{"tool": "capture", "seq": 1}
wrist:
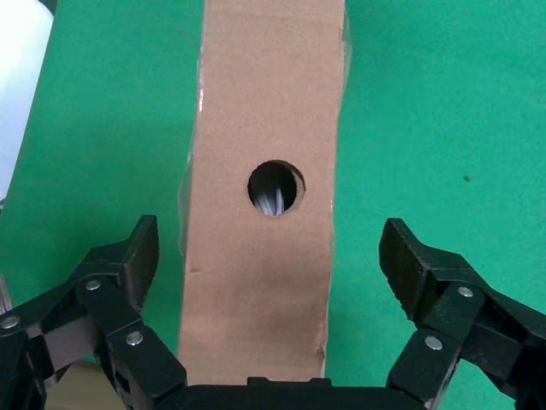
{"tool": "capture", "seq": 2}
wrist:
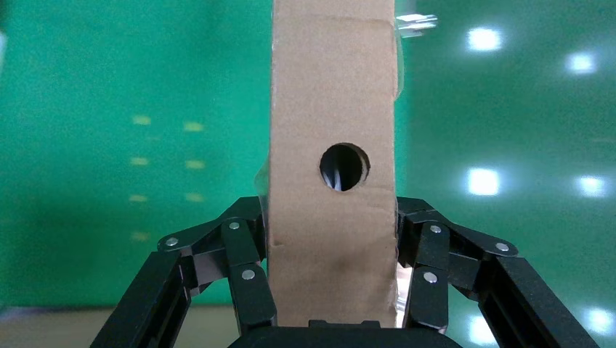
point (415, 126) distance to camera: 23 inches
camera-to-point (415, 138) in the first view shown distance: 17 inches
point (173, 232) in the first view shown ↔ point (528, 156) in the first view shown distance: 15 inches
